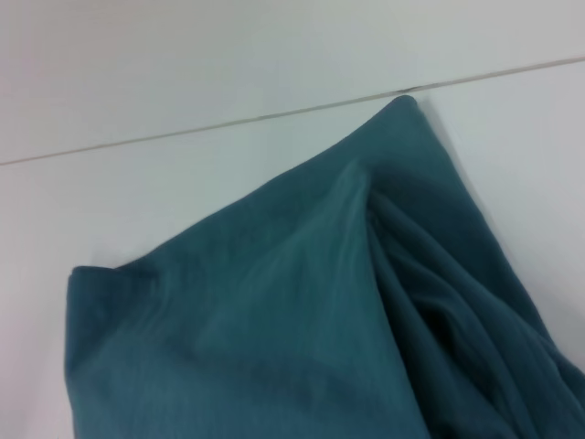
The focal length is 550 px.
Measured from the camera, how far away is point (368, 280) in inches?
11.63

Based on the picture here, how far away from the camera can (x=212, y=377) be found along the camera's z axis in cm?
33.0

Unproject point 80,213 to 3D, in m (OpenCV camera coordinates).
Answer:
(-0.184, -0.007, 0.473)

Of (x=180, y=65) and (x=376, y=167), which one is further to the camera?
(x=180, y=65)

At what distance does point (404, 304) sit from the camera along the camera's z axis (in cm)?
28.5

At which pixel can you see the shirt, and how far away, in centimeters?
(302, 320), 32.1 centimeters

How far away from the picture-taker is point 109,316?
39.9 cm

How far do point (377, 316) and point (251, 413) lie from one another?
0.089m

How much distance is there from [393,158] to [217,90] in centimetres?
18.1

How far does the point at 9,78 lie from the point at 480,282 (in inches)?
22.86

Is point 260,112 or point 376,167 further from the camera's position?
point 260,112

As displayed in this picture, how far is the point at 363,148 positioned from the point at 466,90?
0.233ft

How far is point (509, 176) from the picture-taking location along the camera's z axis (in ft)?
0.997

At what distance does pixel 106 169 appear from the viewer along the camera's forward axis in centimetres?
48.0

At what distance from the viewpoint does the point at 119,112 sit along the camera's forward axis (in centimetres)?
50.5

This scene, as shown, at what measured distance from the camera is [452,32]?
36.2 cm

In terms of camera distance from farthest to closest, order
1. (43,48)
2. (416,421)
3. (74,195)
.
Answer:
(43,48) > (74,195) > (416,421)

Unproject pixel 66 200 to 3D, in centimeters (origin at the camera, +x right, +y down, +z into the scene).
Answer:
(-20.4, -1.8, 49.0)
